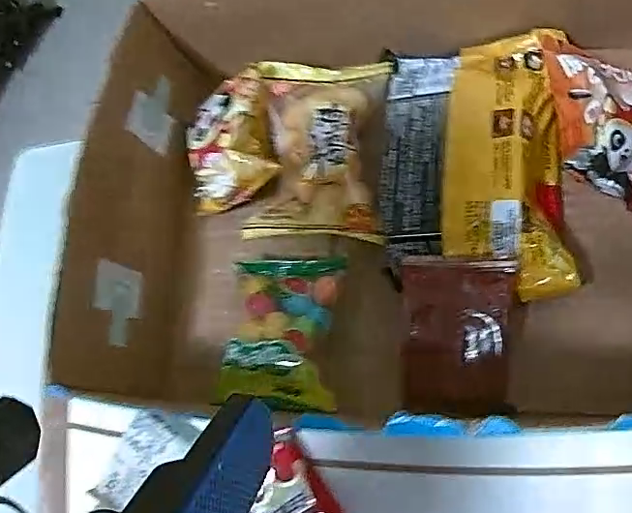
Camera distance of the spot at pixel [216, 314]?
~0.383 metres.
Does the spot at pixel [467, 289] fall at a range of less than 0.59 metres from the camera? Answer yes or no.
Yes.
